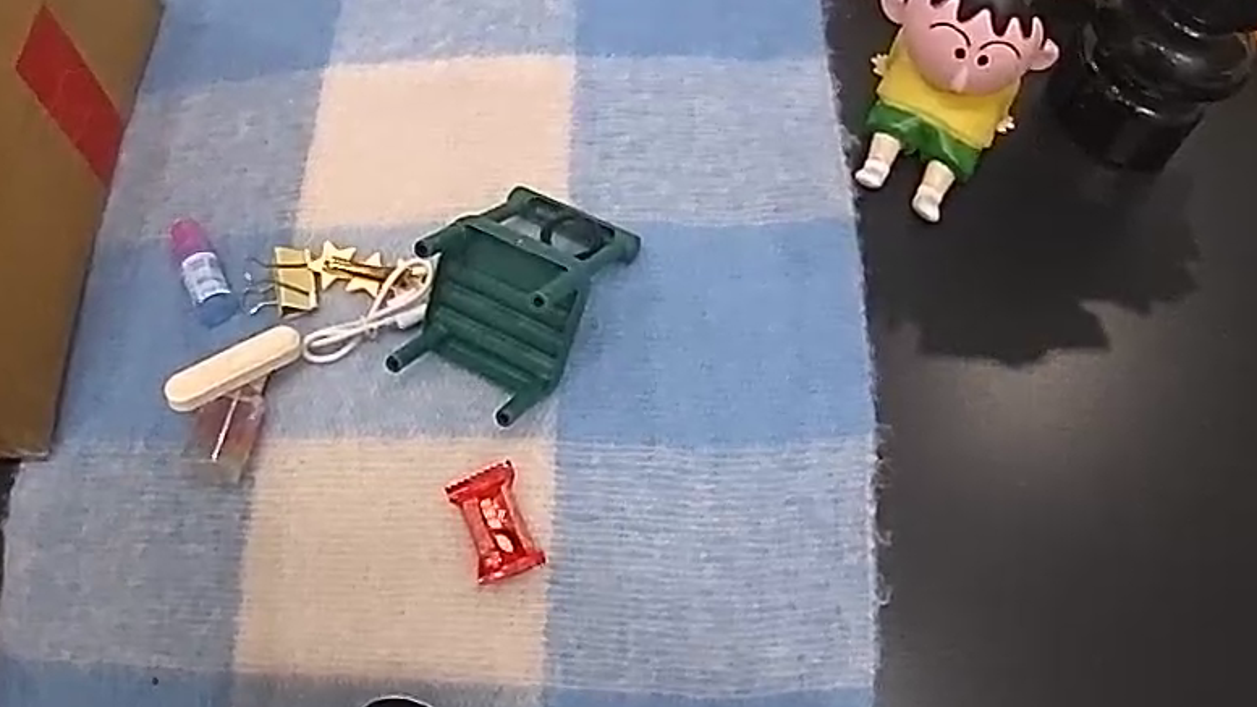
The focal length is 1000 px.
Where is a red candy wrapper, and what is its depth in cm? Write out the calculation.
Location: (482, 497)
Opposite edges: (477, 472), (515, 575)
Apparent span = sqrt((515 - 477)**2 + (575 - 472)**2) = 110 px
Actual span ~ 4.5 cm
Distance = focal length * actual span / apparent span = 1000 * 4.5 / 110 = 40.9 cm
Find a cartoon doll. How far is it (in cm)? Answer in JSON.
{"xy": [968, 23], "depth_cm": 37.9}
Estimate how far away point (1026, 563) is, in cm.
39.9
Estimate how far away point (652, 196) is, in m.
0.45
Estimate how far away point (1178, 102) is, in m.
0.40
